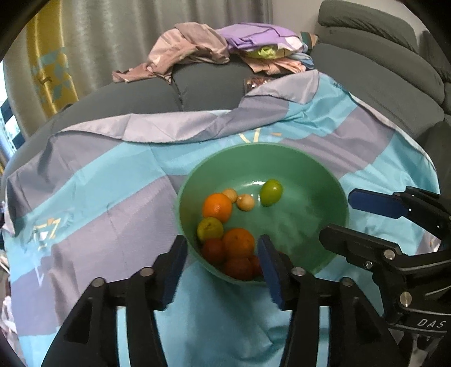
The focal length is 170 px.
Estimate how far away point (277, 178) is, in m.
0.28
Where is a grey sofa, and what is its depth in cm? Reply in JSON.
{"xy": [146, 93], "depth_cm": 40.3}
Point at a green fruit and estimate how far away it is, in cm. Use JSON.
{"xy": [270, 192], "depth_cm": 25.1}
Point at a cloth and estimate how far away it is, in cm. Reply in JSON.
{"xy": [98, 203], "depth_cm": 30.0}
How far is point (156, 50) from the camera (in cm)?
36.8
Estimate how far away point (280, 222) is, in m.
0.25
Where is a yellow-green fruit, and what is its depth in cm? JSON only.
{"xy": [210, 229], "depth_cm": 20.3}
